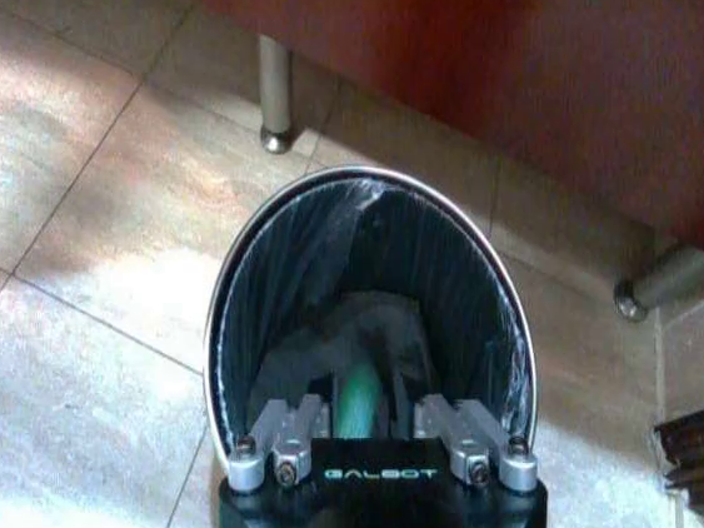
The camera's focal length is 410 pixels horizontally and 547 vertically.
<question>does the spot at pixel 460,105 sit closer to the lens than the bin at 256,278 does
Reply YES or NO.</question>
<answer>NO</answer>
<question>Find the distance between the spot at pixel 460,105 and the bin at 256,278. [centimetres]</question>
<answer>26.6 cm</answer>
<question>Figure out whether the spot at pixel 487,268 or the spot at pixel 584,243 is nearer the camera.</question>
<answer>the spot at pixel 487,268</answer>
